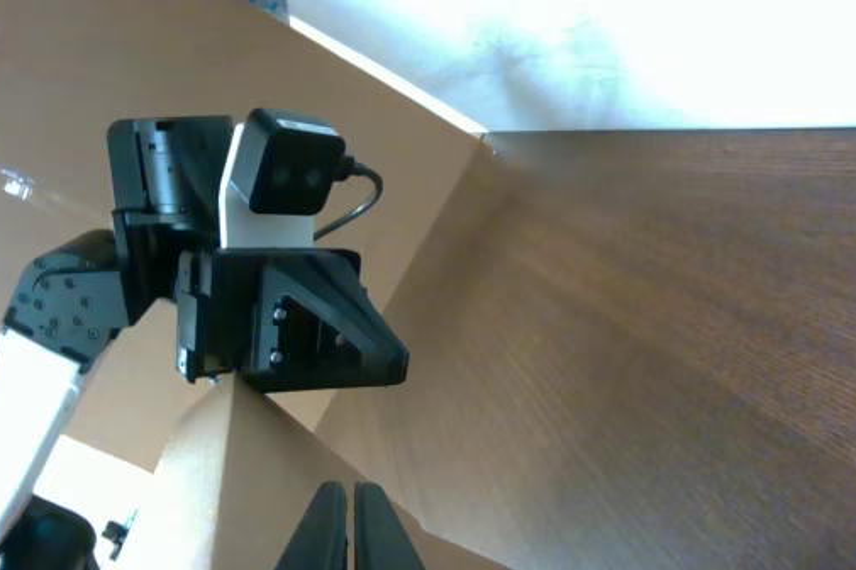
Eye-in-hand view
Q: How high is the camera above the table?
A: 24.9 centimeters
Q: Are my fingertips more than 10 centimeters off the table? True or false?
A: true
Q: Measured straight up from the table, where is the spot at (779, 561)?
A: 0.0 centimeters
